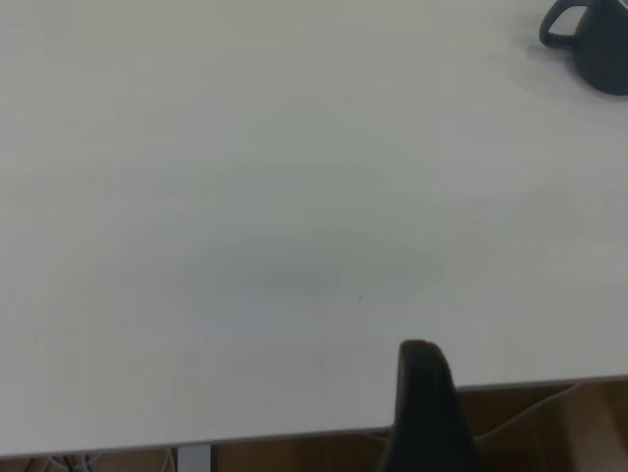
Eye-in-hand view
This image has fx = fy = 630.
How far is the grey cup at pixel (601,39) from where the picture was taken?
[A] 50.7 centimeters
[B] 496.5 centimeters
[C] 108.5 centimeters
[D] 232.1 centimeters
[A] 50.7 centimeters

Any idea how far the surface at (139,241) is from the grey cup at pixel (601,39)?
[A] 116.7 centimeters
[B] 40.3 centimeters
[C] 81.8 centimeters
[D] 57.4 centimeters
[B] 40.3 centimeters

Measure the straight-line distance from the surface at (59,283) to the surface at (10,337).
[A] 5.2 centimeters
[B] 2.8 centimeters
[A] 5.2 centimeters

